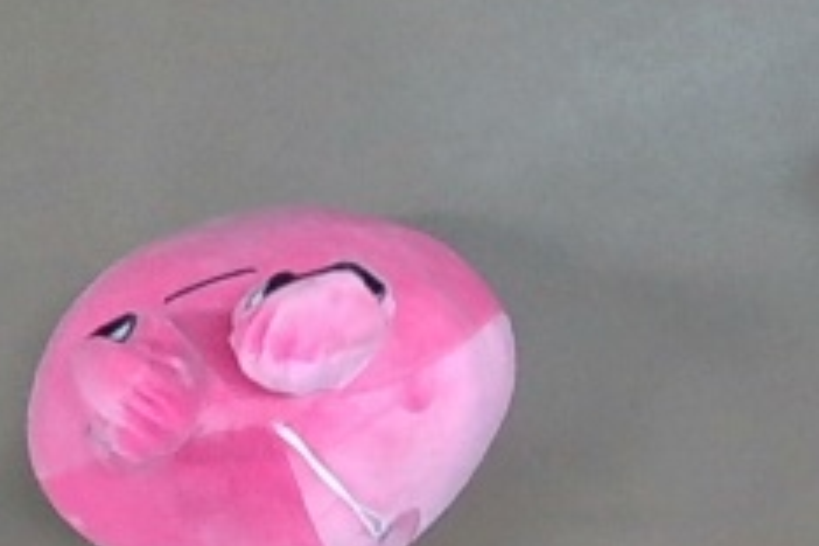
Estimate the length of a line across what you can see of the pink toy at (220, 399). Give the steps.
Real span ≈ 17.6 cm
Opposite edges: (33, 399), (509, 399)
Apparent span = 509 - 33 = 476 px
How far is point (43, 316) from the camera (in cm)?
60.3
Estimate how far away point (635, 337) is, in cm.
60.1
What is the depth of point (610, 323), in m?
0.600
